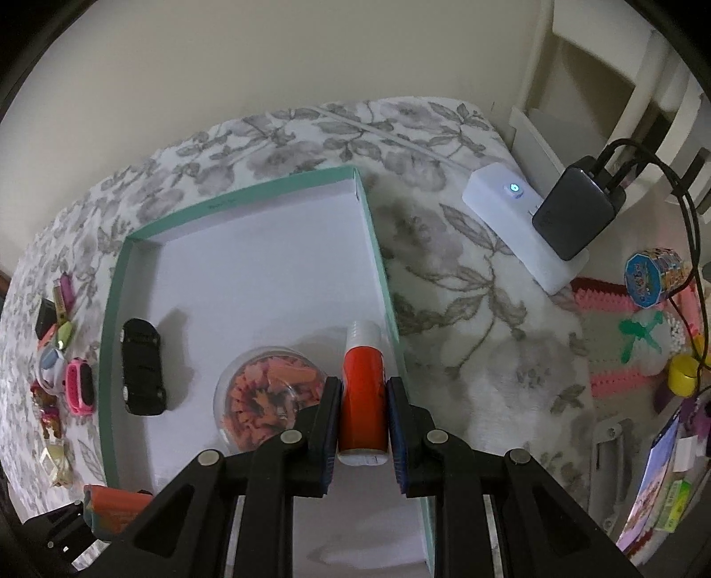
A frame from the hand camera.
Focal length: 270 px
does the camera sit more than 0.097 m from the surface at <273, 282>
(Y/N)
Y
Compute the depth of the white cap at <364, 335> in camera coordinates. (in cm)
13.8 cm from the camera.
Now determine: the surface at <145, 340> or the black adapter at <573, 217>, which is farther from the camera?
The surface at <145, 340> sits farther back.
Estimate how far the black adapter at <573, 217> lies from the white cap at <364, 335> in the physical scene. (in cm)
roughly 15.2 cm
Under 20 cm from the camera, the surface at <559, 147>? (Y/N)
N
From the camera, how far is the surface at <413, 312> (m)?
Approximately 0.177 m.
